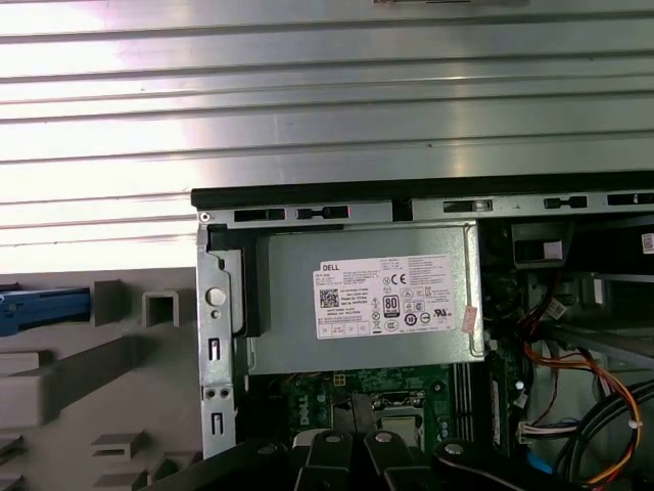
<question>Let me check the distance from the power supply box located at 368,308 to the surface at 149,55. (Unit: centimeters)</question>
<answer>33.3</answer>
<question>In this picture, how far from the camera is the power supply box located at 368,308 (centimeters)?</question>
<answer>22.3</answer>
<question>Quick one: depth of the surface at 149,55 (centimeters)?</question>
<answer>38.4</answer>
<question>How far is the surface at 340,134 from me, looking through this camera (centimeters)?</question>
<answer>38.6</answer>
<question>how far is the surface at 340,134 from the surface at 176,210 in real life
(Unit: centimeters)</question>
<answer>17.2</answer>
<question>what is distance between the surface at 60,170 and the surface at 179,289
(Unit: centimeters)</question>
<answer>16.6</answer>
